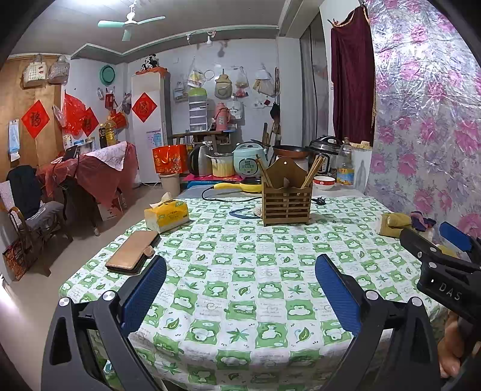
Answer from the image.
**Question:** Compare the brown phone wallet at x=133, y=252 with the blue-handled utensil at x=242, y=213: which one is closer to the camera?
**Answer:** the brown phone wallet

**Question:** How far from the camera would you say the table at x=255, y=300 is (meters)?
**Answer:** about 0.273 m

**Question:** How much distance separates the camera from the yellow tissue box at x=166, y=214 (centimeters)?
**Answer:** about 50.2 cm

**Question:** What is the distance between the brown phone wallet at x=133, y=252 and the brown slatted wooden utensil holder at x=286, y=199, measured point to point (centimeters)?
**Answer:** about 42.9 cm

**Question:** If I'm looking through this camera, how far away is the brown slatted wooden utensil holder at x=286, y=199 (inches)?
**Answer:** about 20.6 in

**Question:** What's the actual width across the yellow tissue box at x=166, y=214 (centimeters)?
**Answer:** about 9.0 cm

